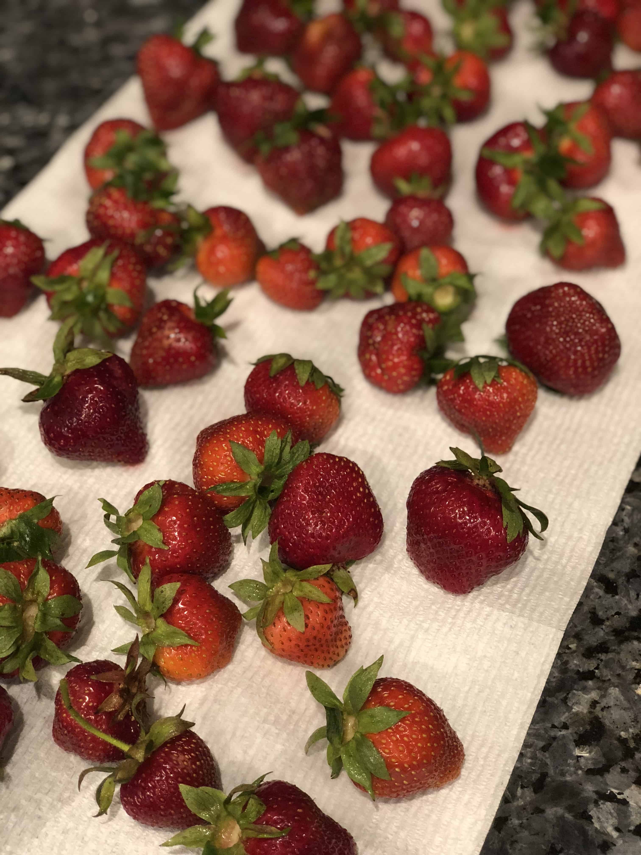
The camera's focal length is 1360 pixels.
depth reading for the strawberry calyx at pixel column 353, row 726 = 34.7 cm
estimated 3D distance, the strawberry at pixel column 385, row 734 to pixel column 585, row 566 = 8.5 cm
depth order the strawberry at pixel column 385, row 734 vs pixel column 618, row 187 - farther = Pixel column 618, row 187
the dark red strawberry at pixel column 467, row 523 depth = 36.9 cm
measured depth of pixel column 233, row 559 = 39.7 cm
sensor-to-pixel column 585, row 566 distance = 39.1 cm
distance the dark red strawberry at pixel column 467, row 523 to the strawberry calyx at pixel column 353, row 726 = 6.3 cm
